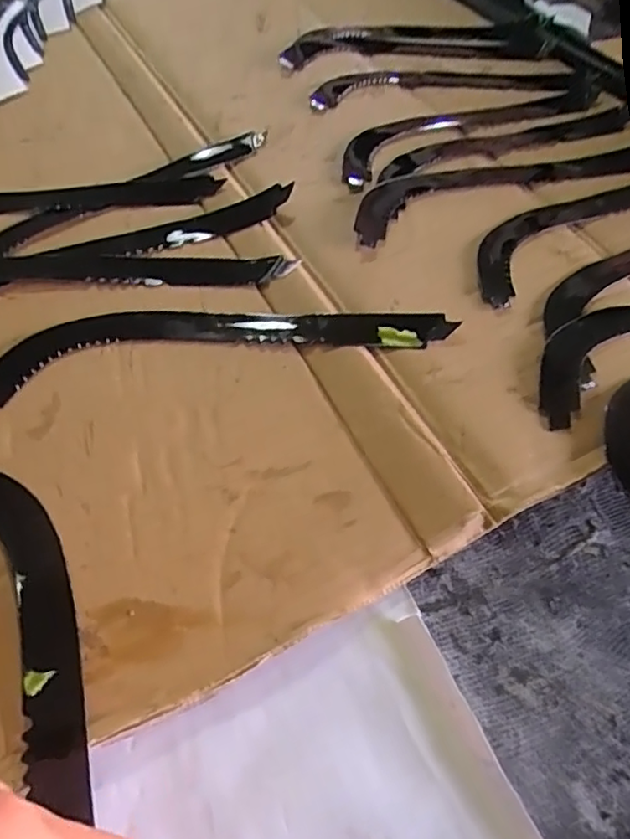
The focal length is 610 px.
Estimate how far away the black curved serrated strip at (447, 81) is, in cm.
43.2
